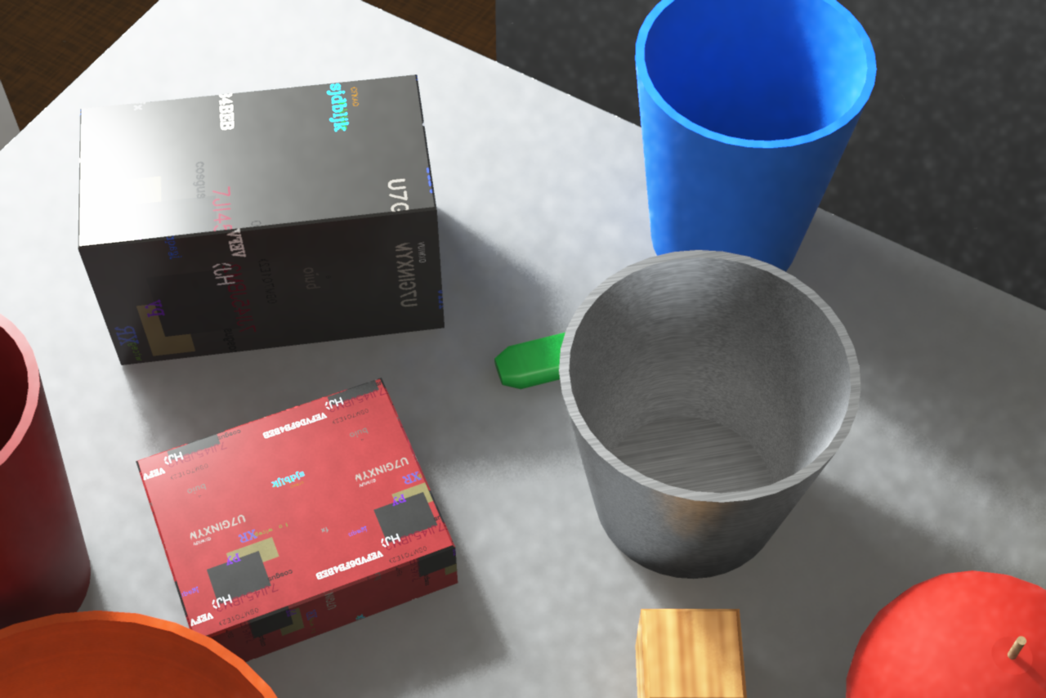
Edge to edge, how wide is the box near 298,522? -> 8.6cm
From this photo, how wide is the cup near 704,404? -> 9.0cm
